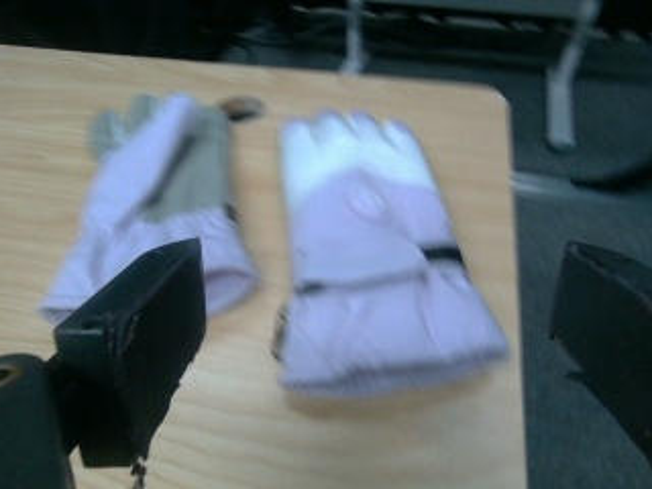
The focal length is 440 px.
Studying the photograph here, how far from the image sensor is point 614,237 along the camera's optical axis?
3.671ft

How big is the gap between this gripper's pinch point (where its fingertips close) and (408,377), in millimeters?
137

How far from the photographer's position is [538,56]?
1766 mm

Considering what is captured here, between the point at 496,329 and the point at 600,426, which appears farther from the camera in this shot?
the point at 600,426

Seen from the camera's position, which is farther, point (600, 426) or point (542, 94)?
point (542, 94)

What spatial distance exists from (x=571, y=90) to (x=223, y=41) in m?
1.365

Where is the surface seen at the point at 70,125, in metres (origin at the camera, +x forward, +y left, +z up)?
(0.420, 0.241, 0.113)

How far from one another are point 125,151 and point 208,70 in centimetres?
20.4

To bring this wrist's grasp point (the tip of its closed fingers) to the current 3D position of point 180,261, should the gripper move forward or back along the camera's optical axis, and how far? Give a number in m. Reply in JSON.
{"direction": "back", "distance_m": 0.031}

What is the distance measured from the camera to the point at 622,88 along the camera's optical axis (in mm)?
1596

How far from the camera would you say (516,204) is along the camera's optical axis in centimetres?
119.9

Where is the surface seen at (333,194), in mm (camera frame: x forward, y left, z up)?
(284, -5, 32)

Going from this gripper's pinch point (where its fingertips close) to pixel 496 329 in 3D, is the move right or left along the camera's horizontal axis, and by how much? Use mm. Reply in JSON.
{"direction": "right", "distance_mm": 75}

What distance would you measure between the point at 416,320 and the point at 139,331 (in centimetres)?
17.2

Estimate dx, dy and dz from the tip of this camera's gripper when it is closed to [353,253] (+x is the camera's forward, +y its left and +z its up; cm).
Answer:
(14.0, -0.5, 0.1)

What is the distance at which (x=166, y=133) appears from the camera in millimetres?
326

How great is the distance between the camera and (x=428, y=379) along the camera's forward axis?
23.2 cm

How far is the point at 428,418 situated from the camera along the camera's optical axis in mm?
223

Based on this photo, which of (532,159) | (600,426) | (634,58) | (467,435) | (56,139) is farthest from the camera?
(634,58)

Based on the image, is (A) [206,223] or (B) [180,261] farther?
(A) [206,223]

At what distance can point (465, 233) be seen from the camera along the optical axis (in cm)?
30.8

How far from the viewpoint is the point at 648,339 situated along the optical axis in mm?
67

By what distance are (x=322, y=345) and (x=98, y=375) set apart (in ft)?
0.551

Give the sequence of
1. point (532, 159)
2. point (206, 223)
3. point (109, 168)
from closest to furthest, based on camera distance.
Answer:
1. point (206, 223)
2. point (109, 168)
3. point (532, 159)

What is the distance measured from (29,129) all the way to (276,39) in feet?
5.384

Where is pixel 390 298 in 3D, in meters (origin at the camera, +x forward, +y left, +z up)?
(0.232, -0.034, -0.028)

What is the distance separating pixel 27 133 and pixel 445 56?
1.688 m
